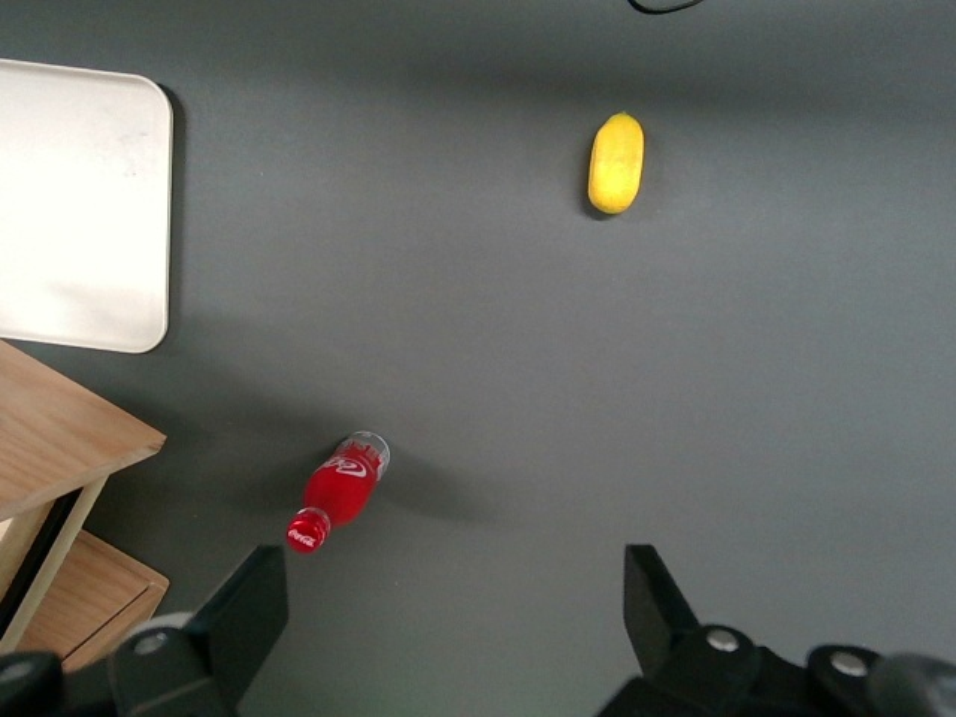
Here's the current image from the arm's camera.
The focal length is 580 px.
[request] In the camera view, does sliding the yellow lemon at (616, 165) toward the red soda bottle at (341, 487) mean moving it right or left?
[reply] Left.
[request] Poking the red soda bottle at (341, 487) so it drifts toward the yellow lemon at (616, 165): left or right side, as the camera sees it?
[reply] Left.
